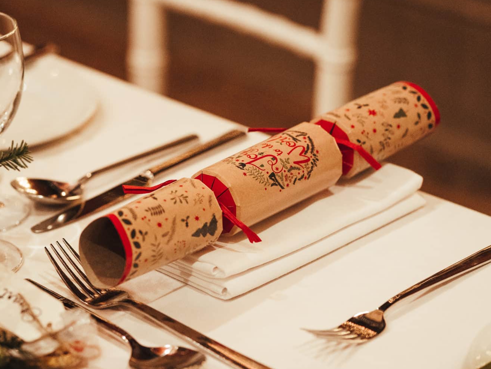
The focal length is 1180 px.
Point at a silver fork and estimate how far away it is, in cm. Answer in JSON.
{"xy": [149, 312], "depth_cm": 83.7}
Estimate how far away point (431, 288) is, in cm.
86.4
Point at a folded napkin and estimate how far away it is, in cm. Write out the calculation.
Location: (302, 233)
Edges: (187, 284), (421, 180)
Span in the image = sqrt((421 - 187)^2 + (284 - 180)^2) = 256 px
True span ≈ 19.7 cm
Distance = focal length * true span / span in the image = 1180 * 19.7 / 256 = 90.8 cm
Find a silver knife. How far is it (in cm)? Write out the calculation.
Location: (118, 190)
Edges: (33, 231), (242, 130)
Span in the image = sqrt((242 - 33)^2 + (231 - 130)^2) = 232 px
True span ≈ 19.1 cm
Distance = focal length * true span / span in the image = 1180 * 19.1 / 232 = 97.1 cm
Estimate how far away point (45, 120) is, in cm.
110.1
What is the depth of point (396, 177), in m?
0.96
